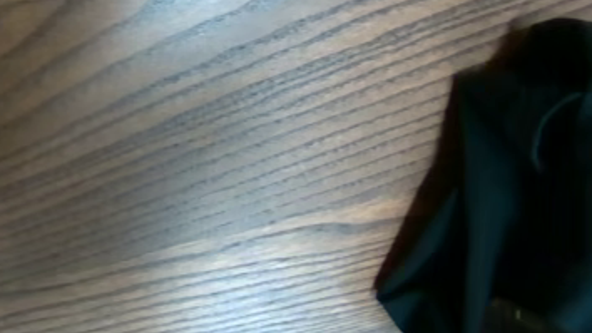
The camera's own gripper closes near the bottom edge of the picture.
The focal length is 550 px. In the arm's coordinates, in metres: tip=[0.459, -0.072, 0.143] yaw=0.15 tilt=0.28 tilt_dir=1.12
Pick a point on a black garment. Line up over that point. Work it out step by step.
Black garment: pixel (591, 225)
Going straight down, the gripper lands at: (161, 128)
Error right in the image ≈ 0.169 m
Error up in the image ≈ -0.032 m
Image right, in the arm's axes = (cos(yaw), sin(yaw)) = (cos(0.15), sin(0.15)) = (0.989, 0.149)
Image up, in the arm's axes = (-sin(yaw), cos(yaw)) = (-0.149, 0.989)
Move = error right · image right + error up · image up = 0.169 · (0.989, 0.149) + (-0.032) · (-0.149, 0.989) = (0.172, -0.006) m
New position = tip + move = (0.459, -0.072) + (0.172, -0.006) = (0.631, -0.078) m
Length of the move = √(0.172² + (-0.006)²) = 0.172 m
Already lined up (within 0.02 m)? 0.172 ≥ 0.02, so no
